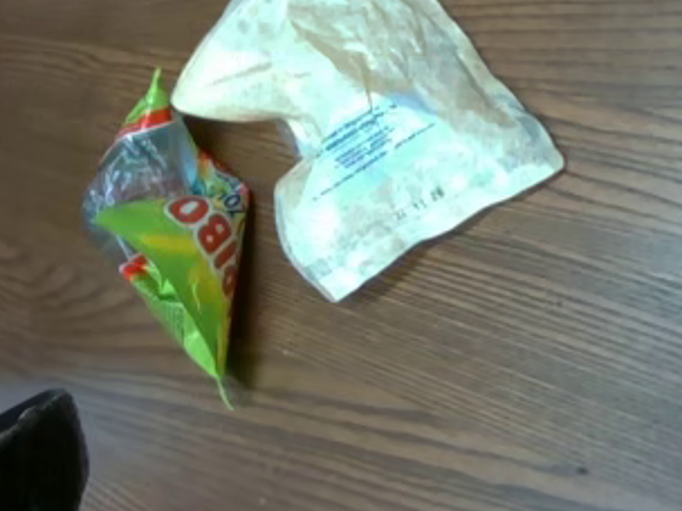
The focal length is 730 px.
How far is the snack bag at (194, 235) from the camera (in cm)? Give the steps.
Physical size ≈ 8.3 cm
Edge pixels: (132, 283), (247, 197)
Apparent size = sqrt((247 - 132)^2 + (283 - 197)^2) = 144 px
Distance from the camera = focal length * physical size / apparent size = 730 * 8.3 / 144 = 42.1 cm
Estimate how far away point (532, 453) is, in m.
0.33
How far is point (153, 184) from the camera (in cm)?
40.6
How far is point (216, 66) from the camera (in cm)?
39.7
